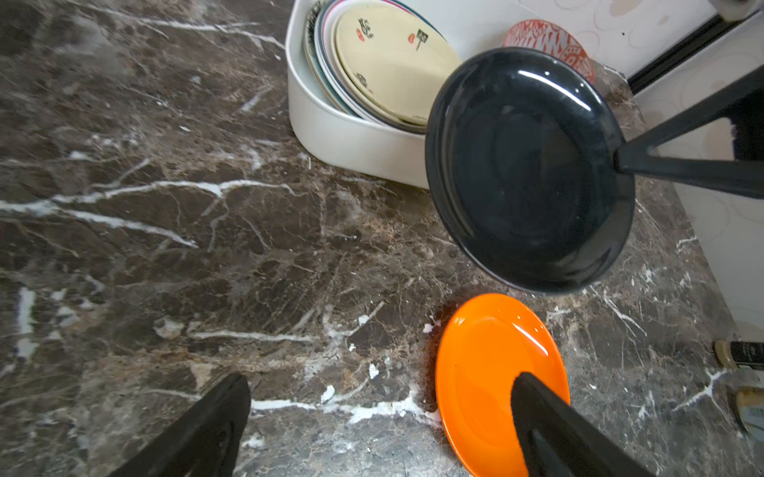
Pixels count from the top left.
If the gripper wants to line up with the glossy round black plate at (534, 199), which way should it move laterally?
Right

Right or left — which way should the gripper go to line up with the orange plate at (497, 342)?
Right

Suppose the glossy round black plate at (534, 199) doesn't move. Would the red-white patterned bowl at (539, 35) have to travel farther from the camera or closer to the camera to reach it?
Closer

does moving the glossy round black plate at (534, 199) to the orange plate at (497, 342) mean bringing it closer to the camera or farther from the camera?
Farther

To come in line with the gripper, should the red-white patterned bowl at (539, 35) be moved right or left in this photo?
Left

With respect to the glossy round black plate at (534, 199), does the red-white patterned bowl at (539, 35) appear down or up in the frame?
Up

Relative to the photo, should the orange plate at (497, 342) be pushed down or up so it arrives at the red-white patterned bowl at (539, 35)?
Up

